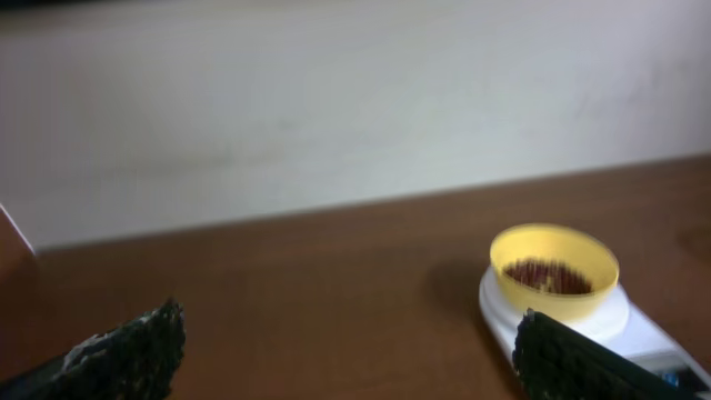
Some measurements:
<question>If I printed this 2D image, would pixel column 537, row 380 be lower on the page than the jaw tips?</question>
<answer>Yes.</answer>
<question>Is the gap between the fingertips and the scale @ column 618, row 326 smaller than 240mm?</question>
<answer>No.</answer>
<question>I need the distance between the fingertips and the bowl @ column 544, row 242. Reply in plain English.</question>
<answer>Distance is 398mm.</answer>
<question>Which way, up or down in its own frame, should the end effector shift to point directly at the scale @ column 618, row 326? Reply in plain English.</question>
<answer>It's down in the gripper's frame.</answer>
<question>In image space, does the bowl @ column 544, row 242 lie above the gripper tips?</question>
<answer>Yes.</answer>
